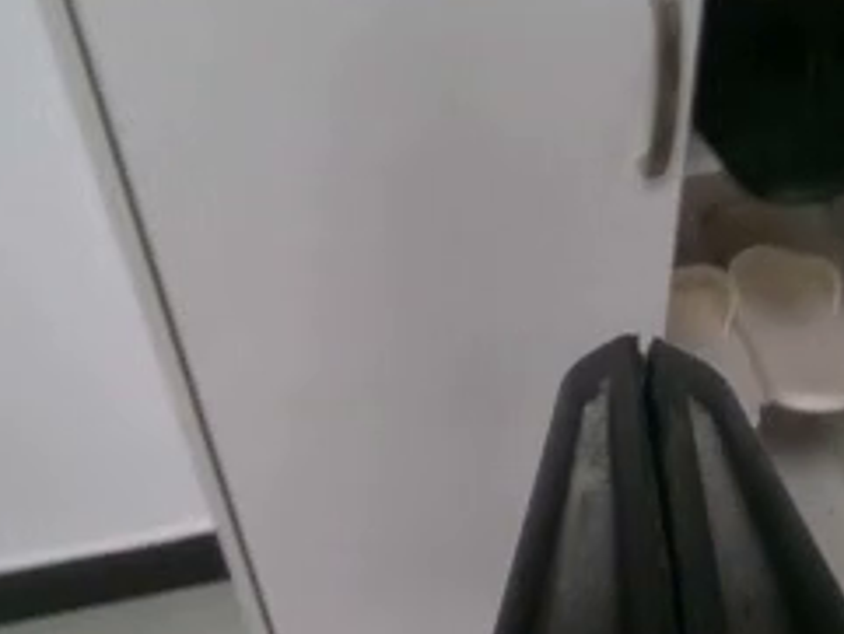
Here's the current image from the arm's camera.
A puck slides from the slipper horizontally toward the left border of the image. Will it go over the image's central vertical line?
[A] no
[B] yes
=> B
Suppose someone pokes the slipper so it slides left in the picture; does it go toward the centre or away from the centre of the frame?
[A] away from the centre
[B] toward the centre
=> B
